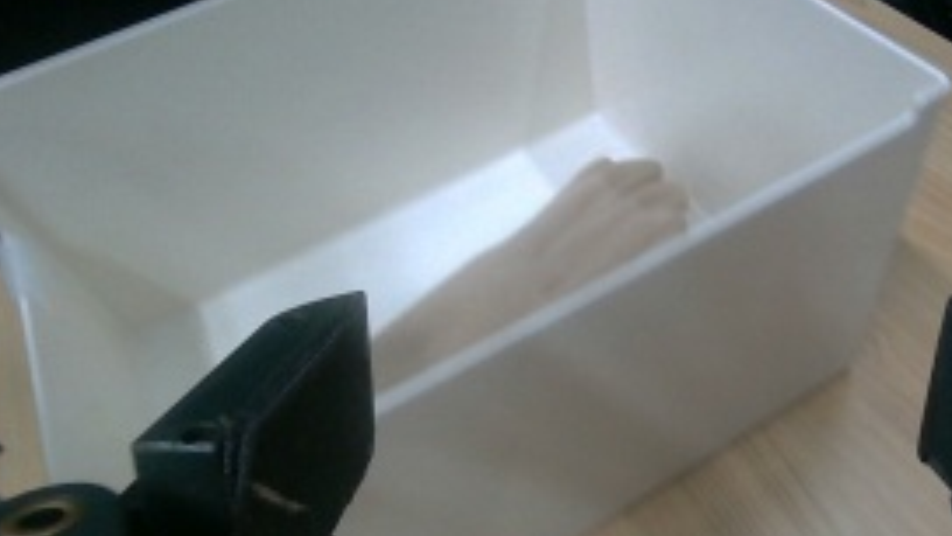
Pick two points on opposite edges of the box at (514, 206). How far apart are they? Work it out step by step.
Real span: about 28.5 cm
Edges: (42, 429), (879, 36)
Span in pixels = sqrt((879 - 42)^2 + (429 - 36)^2) = 925 px
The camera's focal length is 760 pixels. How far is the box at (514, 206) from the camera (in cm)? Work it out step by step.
Distance from the camera = focal length * real span / span in pixels = 760 * 28.5 / 925 = 23.4 cm
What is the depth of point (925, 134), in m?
0.220
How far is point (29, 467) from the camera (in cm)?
33.7
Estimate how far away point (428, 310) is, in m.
0.336
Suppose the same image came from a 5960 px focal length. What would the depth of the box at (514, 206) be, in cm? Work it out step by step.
Distance from the camera = focal length * real span / span in pixels = 5960 * 28.5 / 925 = 183.6 cm
